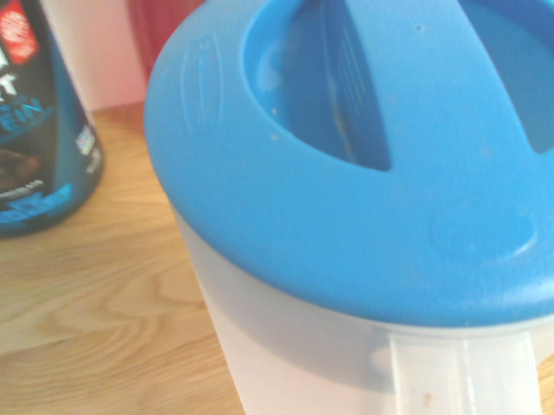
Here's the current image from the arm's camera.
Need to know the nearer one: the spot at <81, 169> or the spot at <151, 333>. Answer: spot at <151, 333>
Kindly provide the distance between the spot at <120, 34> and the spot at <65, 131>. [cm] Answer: 14.9
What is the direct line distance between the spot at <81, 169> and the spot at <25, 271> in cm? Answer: 9.1
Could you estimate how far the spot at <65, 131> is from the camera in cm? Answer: 40.6
